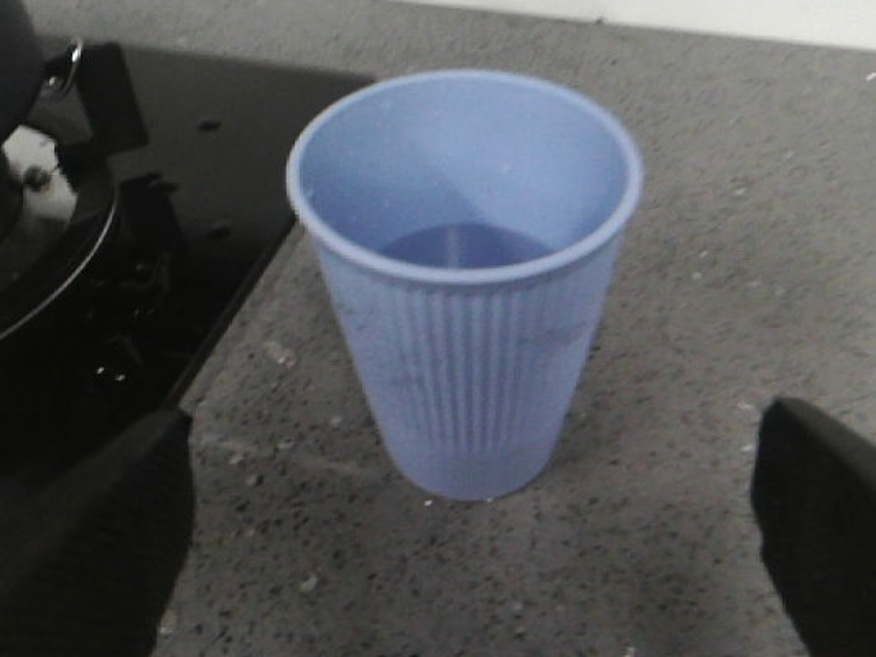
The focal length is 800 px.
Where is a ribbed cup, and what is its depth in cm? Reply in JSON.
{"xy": [463, 279], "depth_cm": 16.2}
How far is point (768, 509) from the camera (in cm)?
10.1
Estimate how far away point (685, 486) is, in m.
0.248
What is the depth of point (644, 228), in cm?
34.0
